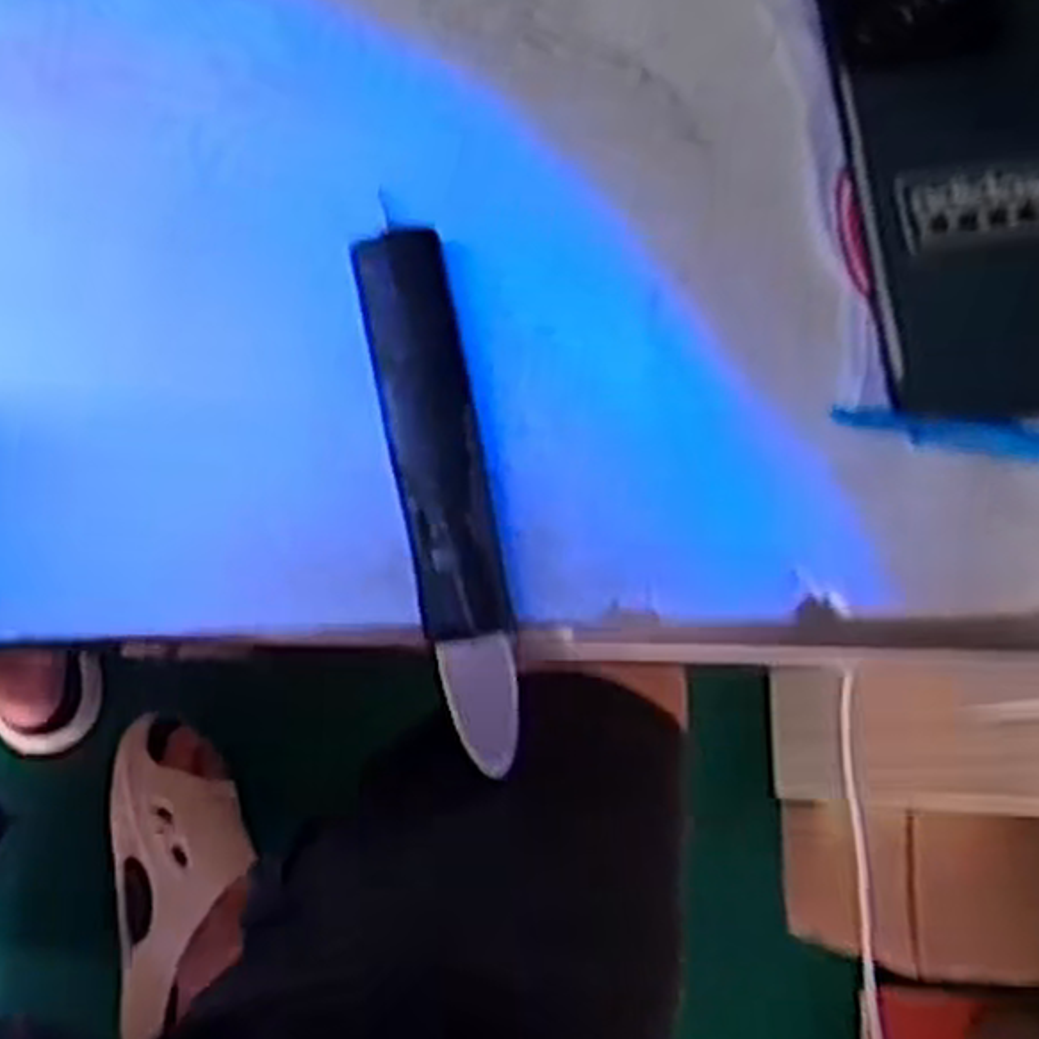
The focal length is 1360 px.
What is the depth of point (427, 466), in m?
0.41
